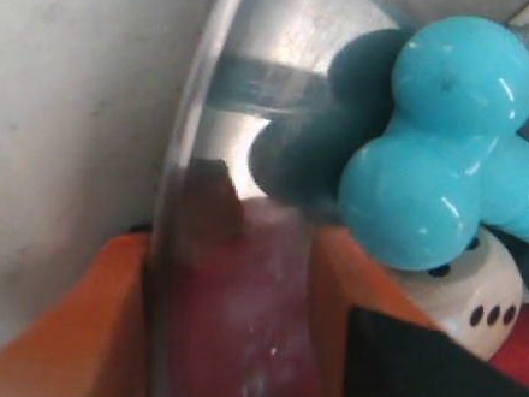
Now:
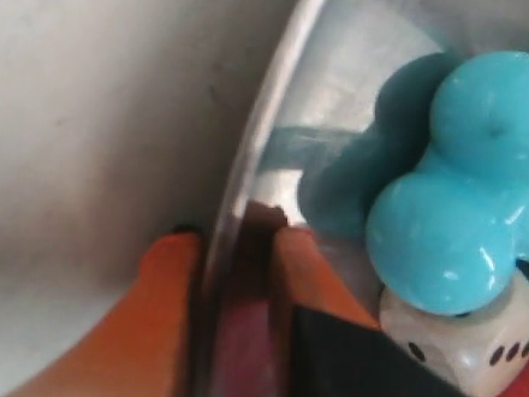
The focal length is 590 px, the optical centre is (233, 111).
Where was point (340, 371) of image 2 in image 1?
on the gripper
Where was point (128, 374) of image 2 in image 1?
on the gripper
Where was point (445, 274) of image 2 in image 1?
moved
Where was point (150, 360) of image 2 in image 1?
on the gripper
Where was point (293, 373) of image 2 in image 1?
on the gripper
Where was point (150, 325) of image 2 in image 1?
on the gripper
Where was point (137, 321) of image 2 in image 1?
on the gripper
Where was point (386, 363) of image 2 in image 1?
on the gripper
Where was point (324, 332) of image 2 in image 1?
on the gripper
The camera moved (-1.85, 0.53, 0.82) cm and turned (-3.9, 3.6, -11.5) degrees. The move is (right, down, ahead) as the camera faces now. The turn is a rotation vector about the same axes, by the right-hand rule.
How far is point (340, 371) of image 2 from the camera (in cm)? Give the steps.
Match in image 1: it moves with the camera, so can't triangulate
Depth: about 7.0 cm
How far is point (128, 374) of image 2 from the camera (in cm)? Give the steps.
Match in image 1: it moves with the camera, so can't triangulate
Depth: about 6.8 cm
